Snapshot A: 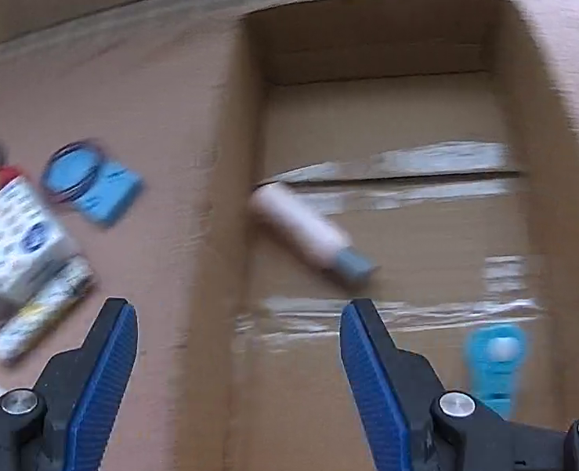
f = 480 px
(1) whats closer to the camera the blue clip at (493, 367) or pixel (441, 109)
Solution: blue clip at (493, 367)
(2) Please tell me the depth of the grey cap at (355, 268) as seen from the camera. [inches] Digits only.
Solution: 8.9
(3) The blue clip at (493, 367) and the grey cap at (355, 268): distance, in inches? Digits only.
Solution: 3.1
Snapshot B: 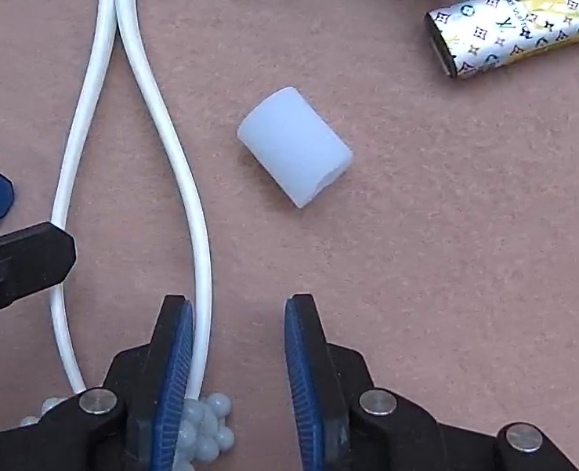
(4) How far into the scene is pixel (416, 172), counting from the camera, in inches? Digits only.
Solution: 5.2
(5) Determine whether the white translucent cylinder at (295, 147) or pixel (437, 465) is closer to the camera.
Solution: pixel (437, 465)
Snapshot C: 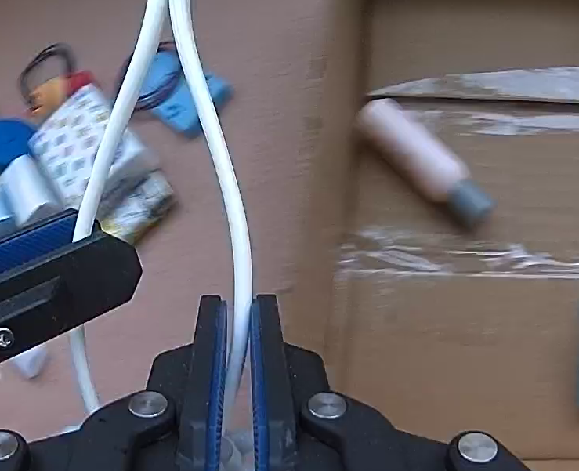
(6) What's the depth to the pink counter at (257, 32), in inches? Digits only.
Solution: 10.7
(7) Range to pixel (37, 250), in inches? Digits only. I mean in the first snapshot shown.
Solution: 10.1
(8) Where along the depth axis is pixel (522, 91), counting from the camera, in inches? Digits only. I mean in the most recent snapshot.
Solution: 8.3
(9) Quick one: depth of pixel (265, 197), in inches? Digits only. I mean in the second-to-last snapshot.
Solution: 5.5
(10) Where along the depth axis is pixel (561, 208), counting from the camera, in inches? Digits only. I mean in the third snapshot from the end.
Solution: 8.0
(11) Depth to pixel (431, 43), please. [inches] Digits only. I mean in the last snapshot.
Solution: 9.1
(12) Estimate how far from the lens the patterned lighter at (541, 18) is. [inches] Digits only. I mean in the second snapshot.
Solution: 4.7
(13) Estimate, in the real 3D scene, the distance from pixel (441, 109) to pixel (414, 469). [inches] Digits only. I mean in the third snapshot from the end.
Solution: 9.6
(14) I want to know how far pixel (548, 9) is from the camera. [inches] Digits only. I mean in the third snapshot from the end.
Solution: 12.0
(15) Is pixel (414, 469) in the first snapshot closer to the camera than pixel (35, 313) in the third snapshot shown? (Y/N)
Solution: Y.
